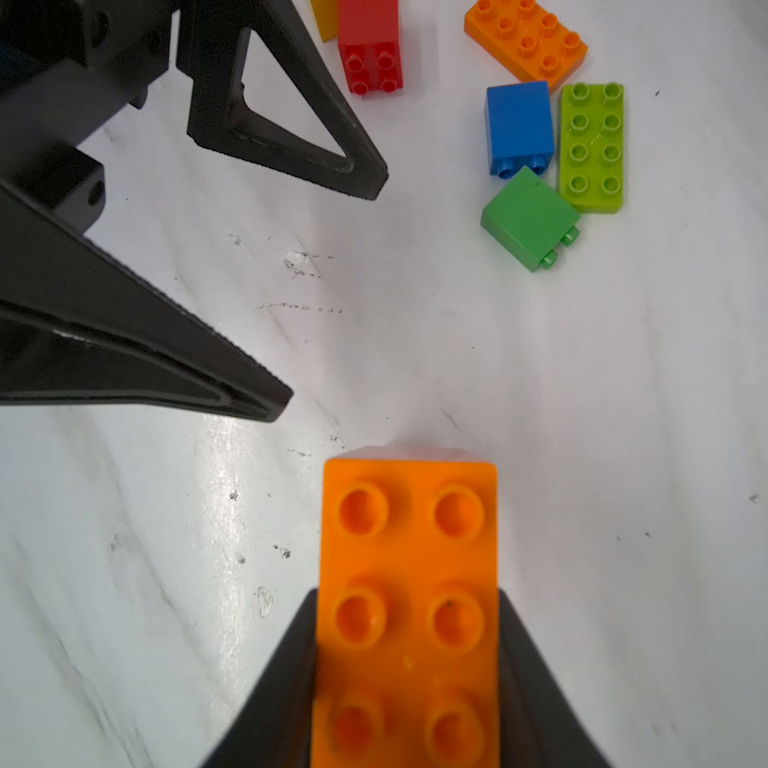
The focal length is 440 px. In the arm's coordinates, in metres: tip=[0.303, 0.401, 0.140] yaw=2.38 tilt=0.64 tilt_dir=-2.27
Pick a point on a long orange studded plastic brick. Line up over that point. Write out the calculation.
Long orange studded plastic brick: pixel (409, 573)
Going straight down, the gripper lands at: (405, 622)
Offset right in the image ~ 0.003 m
Offset up in the image ~ 0.016 m
Image right, in the arm's axes = (cos(yaw), sin(yaw)) = (cos(2.38), sin(2.38)) = (-0.724, 0.690)
Image up, in the arm's axes = (-sin(yaw), cos(yaw)) = (-0.690, -0.724)
Move = offset right * image right + offset up * image up = 0.003 * (-0.724, 0.690) + 0.016 * (-0.690, -0.724) = (-0.013, -0.010) m
Target = tip + move = (0.303, 0.401) + (-0.013, -0.010) = (0.290, 0.391) m
Distance to move = sqrt((-0.013)**2 + (-0.010)**2) = 0.016 m
Lined up before moving (within 0.02 m)? 0.016 < 0.02, so yes
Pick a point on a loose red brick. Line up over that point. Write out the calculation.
Loose red brick: pixel (370, 47)
Going straight down, the gripper lands at: (405, 622)
Offset right in the image ~ -0.023 m
Offset up in the image ~ 0.224 m
Image right, in the arm's axes = (cos(yaw), sin(yaw)) = (cos(2.38), sin(2.38)) = (-0.724, 0.690)
Image up, in the arm's axes = (-sin(yaw), cos(yaw)) = (-0.690, -0.724)
Move = offset right * image right + offset up * image up = -0.023 * (-0.724, 0.690) + 0.224 * (-0.690, -0.724) = (-0.138, -0.178) m
Target = tip + move = (0.303, 0.401) + (-0.138, -0.178) = (0.165, 0.223) m
Distance to move = sqrt((-0.138)**2 + (-0.178)**2) = 0.225 m
Lined up before moving (within 0.02 m)? 0.225 >= 0.02, so no
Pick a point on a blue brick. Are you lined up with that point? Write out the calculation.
Blue brick: pixel (519, 125)
Going straight down, the gripper lands at: (405, 622)
Offset right in the image ~ 0.053 m
Offset up in the image ~ 0.189 m
Image right, in the arm's axes = (cos(yaw), sin(yaw)) = (cos(2.38), sin(2.38)) = (-0.724, 0.690)
Image up, in the arm's axes = (-sin(yaw), cos(yaw)) = (-0.690, -0.724)
Move = offset right * image right + offset up * image up = 0.053 * (-0.724, 0.690) + 0.189 * (-0.690, -0.724) = (-0.169, -0.100) m
Target = tip + move = (0.303, 0.401) + (-0.169, -0.100) = (0.134, 0.301) m
Distance to move = sqrt((-0.169)**2 + (-0.100)**2) = 0.196 m
Lined up (within 0.02 m)? 0.196 >= 0.02, so no
